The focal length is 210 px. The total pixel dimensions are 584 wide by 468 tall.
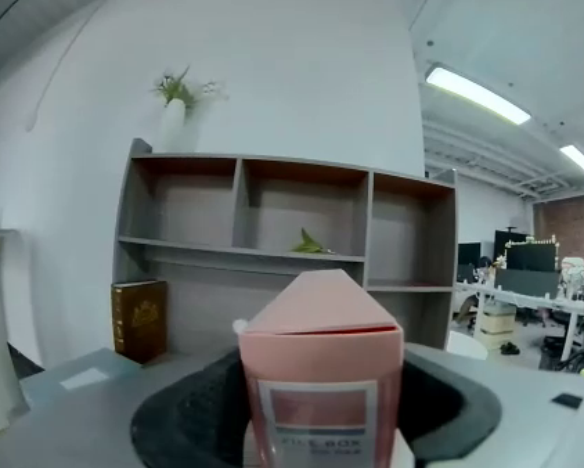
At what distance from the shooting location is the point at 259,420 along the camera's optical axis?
8.2 cm

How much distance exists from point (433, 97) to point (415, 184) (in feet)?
7.400

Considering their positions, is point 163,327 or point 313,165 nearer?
point 313,165

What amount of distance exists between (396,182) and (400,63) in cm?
61.4

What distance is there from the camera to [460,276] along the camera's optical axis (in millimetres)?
2463

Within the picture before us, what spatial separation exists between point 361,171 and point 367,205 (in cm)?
8.5

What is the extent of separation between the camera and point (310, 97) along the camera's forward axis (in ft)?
2.090

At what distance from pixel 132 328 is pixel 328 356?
596 millimetres

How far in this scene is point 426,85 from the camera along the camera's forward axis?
64.86 inches

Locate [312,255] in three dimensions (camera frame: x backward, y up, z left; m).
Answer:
(-0.452, -0.047, -0.043)

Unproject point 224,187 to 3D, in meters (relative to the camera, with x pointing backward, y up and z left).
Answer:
(-0.607, 0.137, 0.199)

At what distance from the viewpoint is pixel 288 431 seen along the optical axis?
0.078 meters

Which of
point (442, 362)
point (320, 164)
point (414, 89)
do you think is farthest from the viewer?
point (414, 89)

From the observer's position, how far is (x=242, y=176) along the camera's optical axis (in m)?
0.503

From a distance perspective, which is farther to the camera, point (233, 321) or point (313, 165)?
point (233, 321)

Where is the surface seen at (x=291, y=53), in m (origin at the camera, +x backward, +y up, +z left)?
(-0.657, 0.684, 0.020)

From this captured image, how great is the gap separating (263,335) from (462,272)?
3430 millimetres

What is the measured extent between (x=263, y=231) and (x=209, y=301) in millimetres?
257

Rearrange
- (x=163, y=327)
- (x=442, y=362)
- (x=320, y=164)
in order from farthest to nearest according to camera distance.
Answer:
(x=163, y=327) > (x=320, y=164) > (x=442, y=362)

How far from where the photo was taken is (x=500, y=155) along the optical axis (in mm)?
2343

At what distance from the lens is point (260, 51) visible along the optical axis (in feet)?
2.167

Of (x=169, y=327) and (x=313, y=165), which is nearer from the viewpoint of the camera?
(x=313, y=165)

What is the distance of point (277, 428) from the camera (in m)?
0.079
